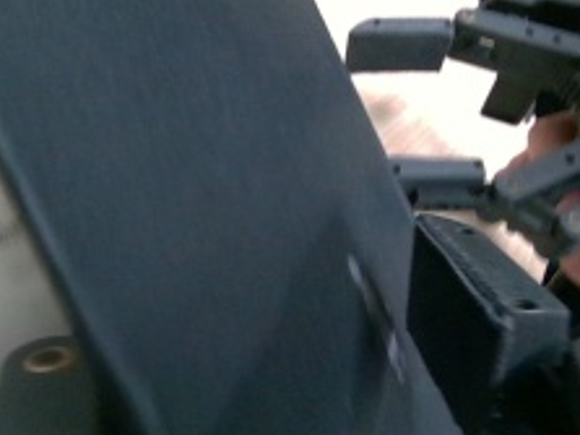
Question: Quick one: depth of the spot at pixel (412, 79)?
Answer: 31.1 cm

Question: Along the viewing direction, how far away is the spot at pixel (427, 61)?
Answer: 23.3 cm

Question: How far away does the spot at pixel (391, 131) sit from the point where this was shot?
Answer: 27.4 cm

